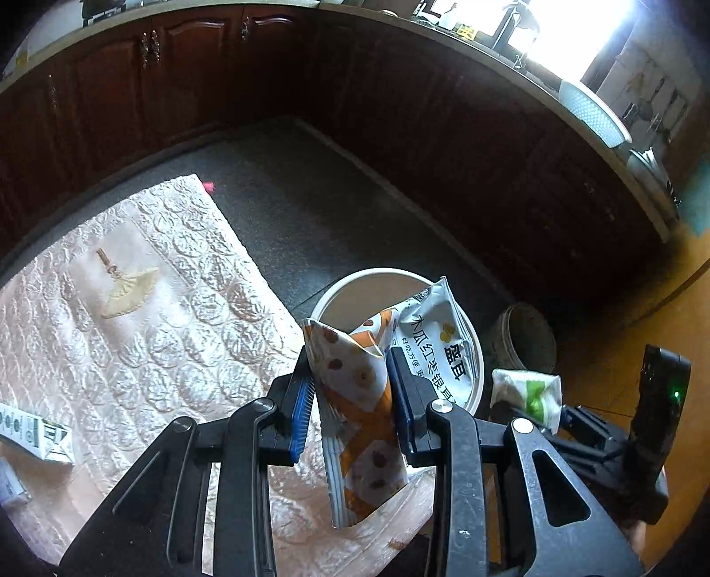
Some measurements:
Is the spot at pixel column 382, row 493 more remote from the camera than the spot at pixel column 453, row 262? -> No.
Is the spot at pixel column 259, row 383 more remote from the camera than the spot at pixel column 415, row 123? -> No.
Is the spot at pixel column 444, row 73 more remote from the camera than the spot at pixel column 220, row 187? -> No.
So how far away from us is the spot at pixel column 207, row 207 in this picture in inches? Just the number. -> 10.5
